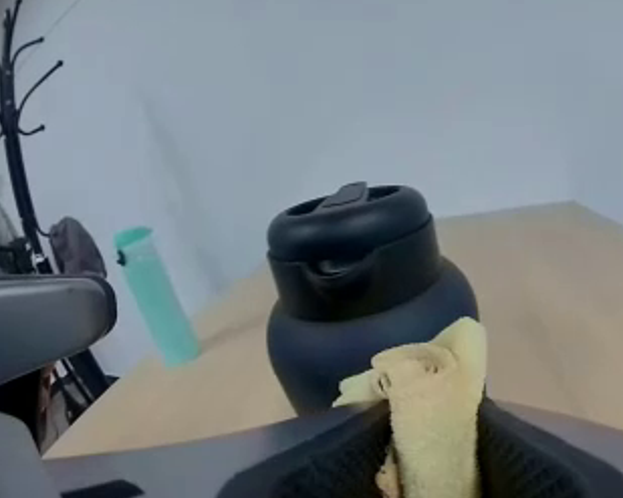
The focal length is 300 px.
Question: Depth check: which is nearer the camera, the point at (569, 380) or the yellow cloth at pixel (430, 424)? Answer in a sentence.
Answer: Of the two, the point at (569, 380) and the yellow cloth at pixel (430, 424), the one nearest the camera is the yellow cloth at pixel (430, 424).

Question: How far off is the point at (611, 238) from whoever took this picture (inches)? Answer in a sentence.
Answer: The point at (611, 238) has a depth from the camera of 17.2 in.

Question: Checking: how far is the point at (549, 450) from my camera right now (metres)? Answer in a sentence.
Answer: The range from the camera to the point at (549, 450) is 0.052 m.

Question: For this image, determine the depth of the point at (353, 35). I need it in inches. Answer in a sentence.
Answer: Along the camera's viewing axis, the point at (353, 35) is 35.3 in out.

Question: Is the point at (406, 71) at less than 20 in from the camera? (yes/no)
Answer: no

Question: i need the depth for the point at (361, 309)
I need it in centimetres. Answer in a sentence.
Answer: The point at (361, 309) lies at roughly 14.1 cm from the camera.

